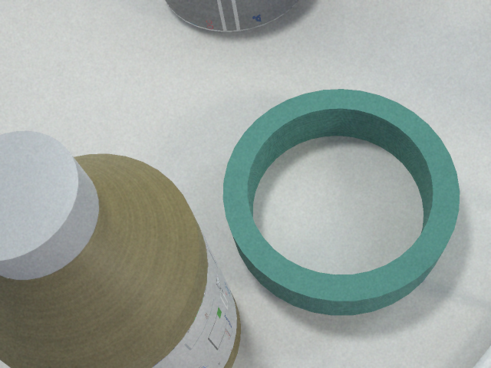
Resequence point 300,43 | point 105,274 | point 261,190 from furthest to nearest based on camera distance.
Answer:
point 300,43 → point 261,190 → point 105,274

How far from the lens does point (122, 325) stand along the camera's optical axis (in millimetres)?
143

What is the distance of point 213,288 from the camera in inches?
7.10

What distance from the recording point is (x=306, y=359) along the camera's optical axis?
0.238 m

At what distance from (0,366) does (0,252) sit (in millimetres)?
158

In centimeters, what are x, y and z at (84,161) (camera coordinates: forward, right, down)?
(15.8, -4.3, -0.6)

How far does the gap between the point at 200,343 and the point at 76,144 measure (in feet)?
0.495

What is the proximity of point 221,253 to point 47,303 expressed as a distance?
0.132 meters

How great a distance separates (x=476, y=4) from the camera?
306mm

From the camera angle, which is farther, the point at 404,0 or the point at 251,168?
the point at 404,0

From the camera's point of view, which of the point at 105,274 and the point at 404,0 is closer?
the point at 105,274

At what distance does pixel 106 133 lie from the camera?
0.297 metres

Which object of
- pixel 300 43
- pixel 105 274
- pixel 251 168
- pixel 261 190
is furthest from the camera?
pixel 300 43

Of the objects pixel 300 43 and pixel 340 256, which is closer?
pixel 340 256

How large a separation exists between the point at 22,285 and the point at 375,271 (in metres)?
0.138

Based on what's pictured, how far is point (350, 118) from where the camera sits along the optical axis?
26.6 cm

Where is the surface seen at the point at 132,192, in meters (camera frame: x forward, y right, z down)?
(0.150, -0.029, 0.002)

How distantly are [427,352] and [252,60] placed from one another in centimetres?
16.5

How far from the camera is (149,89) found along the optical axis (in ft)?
1.002

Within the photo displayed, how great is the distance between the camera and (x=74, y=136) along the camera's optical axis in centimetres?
29.8

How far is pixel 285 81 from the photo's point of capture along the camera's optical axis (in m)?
0.298

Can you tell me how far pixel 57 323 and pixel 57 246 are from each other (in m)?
0.027

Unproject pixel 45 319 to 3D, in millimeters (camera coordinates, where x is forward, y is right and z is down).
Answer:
(137, -47, 32)
